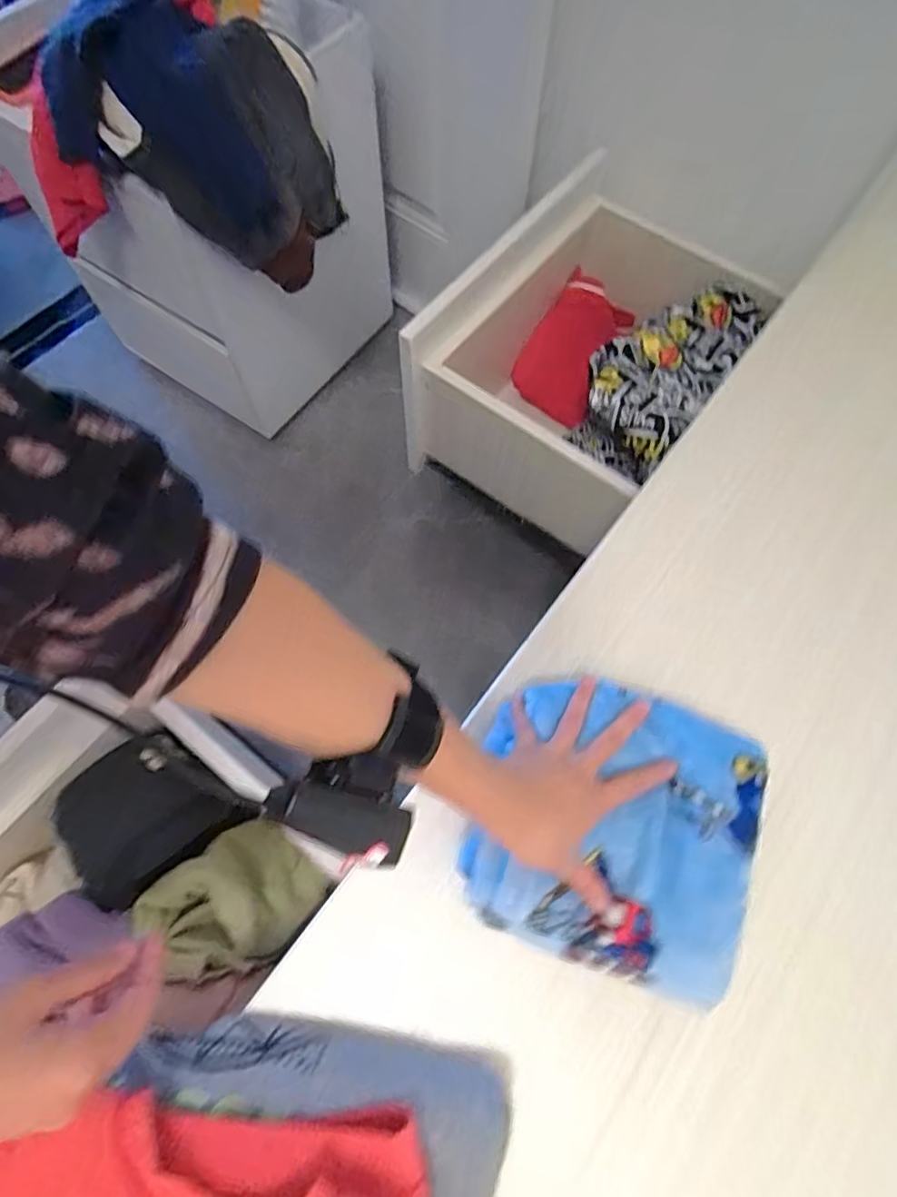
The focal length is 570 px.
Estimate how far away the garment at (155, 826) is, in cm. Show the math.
Edge pixels: (103, 910), (248, 807)
True size ~ 20.1 cm
Apparent size = sqrt((248 - 103)**2 + (910 - 807)**2) = 178 px
Distance = focal length * true size / apparent size = 570 * 20.1 / 178 = 64.4 cm
